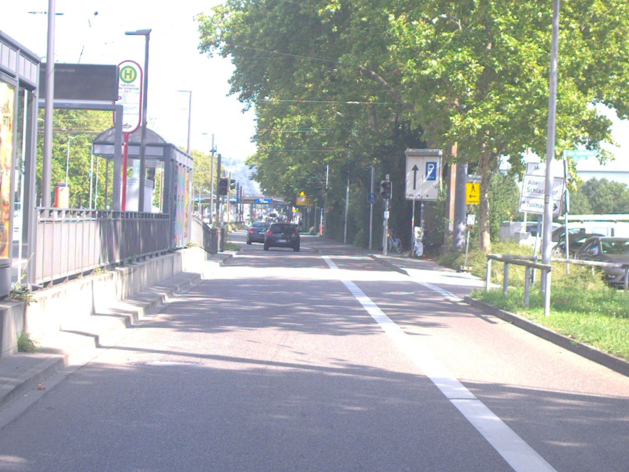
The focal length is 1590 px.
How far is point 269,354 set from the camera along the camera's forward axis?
1673cm

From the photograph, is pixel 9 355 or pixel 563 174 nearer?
pixel 9 355

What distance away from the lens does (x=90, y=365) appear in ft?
49.8

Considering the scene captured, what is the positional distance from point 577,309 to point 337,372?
361 inches

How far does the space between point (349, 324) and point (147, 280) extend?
6.89m

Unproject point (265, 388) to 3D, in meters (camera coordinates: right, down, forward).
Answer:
(-0.41, 1.28, 13.38)

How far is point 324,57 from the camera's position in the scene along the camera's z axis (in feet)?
198

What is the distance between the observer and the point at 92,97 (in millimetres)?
27375

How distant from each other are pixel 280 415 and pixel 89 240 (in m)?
9.90

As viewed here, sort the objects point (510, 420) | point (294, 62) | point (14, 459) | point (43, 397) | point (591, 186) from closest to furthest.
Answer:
point (14, 459) < point (510, 420) < point (43, 397) < point (591, 186) < point (294, 62)

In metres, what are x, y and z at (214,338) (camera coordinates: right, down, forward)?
(-1.18, 1.21, 18.75)

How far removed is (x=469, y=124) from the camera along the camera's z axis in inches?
1791

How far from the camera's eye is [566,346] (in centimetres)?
1861

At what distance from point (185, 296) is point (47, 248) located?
426 inches

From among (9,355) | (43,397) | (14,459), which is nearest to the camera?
(14,459)

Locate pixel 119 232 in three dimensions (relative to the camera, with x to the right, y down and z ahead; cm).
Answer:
(-302, -6, 2451)

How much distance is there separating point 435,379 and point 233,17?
170ft

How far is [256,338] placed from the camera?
18817 mm

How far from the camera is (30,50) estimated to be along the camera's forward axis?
15.9 m

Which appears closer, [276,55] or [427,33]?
[427,33]

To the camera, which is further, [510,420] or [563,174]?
[563,174]

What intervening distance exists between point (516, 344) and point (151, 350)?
4117mm

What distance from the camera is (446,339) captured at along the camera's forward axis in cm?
1923
